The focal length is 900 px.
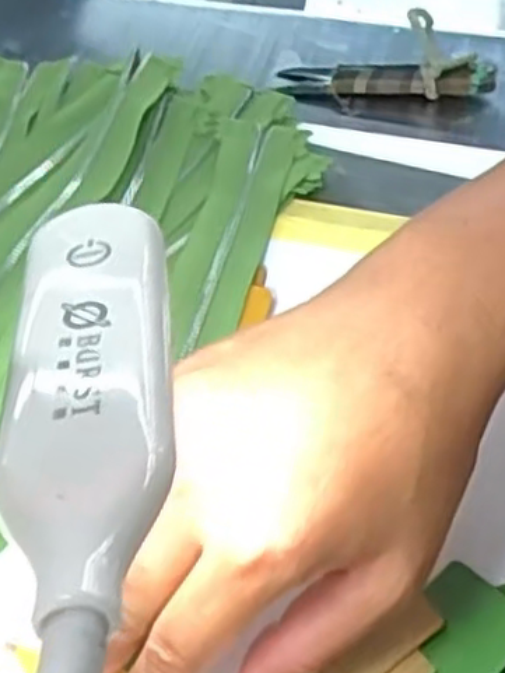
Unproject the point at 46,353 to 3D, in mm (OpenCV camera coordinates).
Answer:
(-36, 3, 160)

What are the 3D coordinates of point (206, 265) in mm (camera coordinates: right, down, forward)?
(-19, -30, 369)

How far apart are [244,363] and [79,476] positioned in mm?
119

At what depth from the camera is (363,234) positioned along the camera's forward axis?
15.21 inches

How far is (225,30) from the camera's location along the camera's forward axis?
1.569 ft

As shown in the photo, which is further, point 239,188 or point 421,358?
point 239,188

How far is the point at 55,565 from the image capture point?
0.404 ft

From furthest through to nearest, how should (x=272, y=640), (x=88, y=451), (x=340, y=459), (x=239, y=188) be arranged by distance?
1. (x=239, y=188)
2. (x=272, y=640)
3. (x=340, y=459)
4. (x=88, y=451)

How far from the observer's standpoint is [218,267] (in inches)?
14.49

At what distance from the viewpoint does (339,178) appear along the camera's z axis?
0.403 meters

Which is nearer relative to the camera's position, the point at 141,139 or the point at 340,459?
the point at 340,459

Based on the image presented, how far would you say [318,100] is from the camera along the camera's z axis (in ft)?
1.422

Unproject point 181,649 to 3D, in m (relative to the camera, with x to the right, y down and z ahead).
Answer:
(-0.018, 0.081, 0.239)

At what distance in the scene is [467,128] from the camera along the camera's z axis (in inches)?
16.58

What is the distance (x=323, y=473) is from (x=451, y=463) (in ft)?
0.129

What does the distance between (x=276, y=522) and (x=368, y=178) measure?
0.221 m

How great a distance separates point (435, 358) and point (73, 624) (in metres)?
0.148

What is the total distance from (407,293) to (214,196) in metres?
0.159

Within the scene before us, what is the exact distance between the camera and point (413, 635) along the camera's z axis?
0.280 m

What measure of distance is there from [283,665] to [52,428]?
5.61 inches

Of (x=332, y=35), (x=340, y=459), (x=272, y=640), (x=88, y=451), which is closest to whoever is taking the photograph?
(x=88, y=451)

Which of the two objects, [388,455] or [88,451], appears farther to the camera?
[388,455]

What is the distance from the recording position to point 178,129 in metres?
0.411
